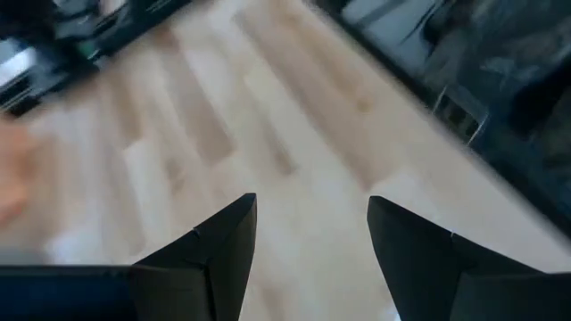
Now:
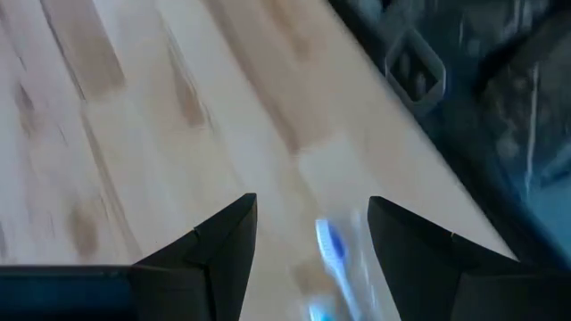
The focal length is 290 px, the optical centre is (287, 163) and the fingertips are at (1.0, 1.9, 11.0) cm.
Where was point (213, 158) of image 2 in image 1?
[303, 197]
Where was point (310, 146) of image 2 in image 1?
[381, 182]
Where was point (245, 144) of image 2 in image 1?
[326, 185]
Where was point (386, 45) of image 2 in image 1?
[436, 95]
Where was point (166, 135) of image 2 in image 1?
[267, 183]
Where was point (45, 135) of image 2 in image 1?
[186, 193]
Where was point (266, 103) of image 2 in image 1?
[339, 152]
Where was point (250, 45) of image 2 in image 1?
[321, 110]
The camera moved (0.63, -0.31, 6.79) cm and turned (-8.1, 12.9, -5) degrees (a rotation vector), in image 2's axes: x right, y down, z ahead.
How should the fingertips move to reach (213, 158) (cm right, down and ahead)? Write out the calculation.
Match in image 1: (303, 197)
Lens distortion: small
Without the rotation = (303, 197) rotated by (8.1, -12.9, 5) degrees = (236, 154)
Parallax in x = 236 - 213 = 23 px
Pixels from centre = 236 - 287 = -51 px
Depth = (focal length * move right - pixels from centre * move ahead) / parallax = (290 * 0.63 - (-51) * 6.79) / 23 = (182.7 - (-346.29)) / 23 = 528.99 / 23 = 23.0 cm
Right of the camera = (x - centre x) * depth / focal length = (213 - 287) * 23.0 / 290 = -5.9 cm
Down from the camera = (y - centre y) * depth / focal length = (158 - 163) * 23.0 / 290 = -0.4 cm
Offset = (right, down, depth) - fingertips = (-5.9, -0.4, 23.0) - (1.0, 1.9, 11.0) = (-6.9, -2.3, 12.0) cm
Between the fingers? no
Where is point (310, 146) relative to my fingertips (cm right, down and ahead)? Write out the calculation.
Match in image 1: (381, 182)
Lens distortion: small
Without the rotation = (381, 182) rotated by (8.1, -12.9, 5) degrees = (312, 146)
Parallax in x = 312 - 310 = 2 px, too small to triangulate
Depth by eye ~ 22.1 cm
Right of the camera = (x - centre x) * depth / focal length = (310 - 287) * 22.1 / 290 = 1.8 cm
Down from the camera = (y - centre y) * depth / focal length = (146 - 163) * 22.1 / 290 = -1.3 cm
Offset = (right, down, depth) - fingertips = (1.8, -1.3, 22.1) - (1.0, 1.9, 11.0) = (0.8, -3.2, 11.1) cm
Between the fingers? no
